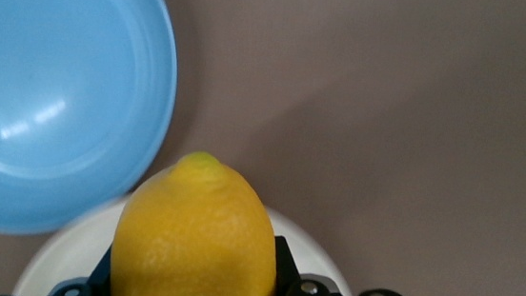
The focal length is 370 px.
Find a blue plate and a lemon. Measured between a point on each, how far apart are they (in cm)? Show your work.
Blue plate: pixel (46, 57), depth ≈ 22.3 cm
Lemon: pixel (194, 259), depth ≈ 11.4 cm
Difference across the image ≈ 12.8 cm
Depth difference = 22.3 - 11.4 = 10.9 cm
Straight-line distance = √(difference across the image² + depth difference²) = √(12.8² + 10.9²) = 16.8 cm
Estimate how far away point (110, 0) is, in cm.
22.1
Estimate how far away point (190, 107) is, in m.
0.240
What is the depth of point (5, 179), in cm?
22.2
